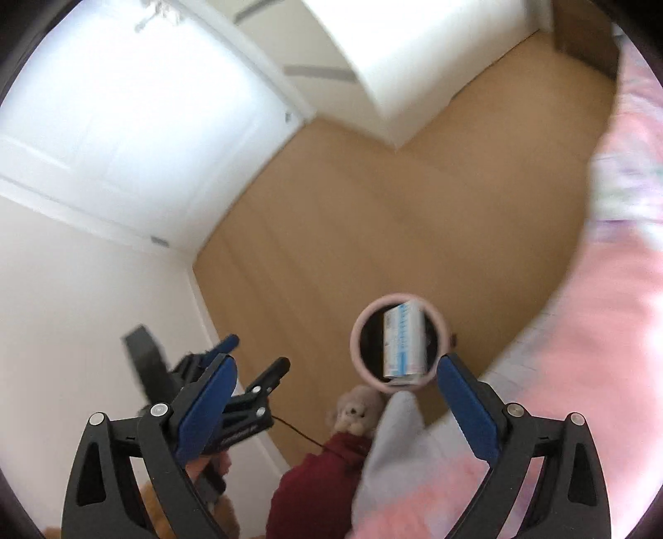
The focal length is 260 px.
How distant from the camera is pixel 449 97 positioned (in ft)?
2.313

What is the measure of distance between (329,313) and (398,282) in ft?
0.745

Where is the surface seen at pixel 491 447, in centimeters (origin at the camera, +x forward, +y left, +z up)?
(5.8, -5.0, -5.2)

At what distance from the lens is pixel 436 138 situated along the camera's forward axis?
0.719 metres

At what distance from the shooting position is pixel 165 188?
86.3 centimetres

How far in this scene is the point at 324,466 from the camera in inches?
13.61

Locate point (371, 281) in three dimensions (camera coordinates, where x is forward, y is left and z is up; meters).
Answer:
(0.727, -0.105, 0.010)

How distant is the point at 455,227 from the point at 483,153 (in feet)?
0.954

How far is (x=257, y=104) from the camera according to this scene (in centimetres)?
86.0

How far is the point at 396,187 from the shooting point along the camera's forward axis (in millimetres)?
755

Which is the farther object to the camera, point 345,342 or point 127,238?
point 127,238

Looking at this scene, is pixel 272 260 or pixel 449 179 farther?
pixel 272 260

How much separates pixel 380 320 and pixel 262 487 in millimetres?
630

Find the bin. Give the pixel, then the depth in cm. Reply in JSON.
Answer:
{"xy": [357, 344], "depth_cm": 46.8}

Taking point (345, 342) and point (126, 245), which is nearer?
point (345, 342)

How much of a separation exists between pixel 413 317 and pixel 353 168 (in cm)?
64.4

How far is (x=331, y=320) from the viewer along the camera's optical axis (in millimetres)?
759

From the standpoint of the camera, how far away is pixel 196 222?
1.080 meters
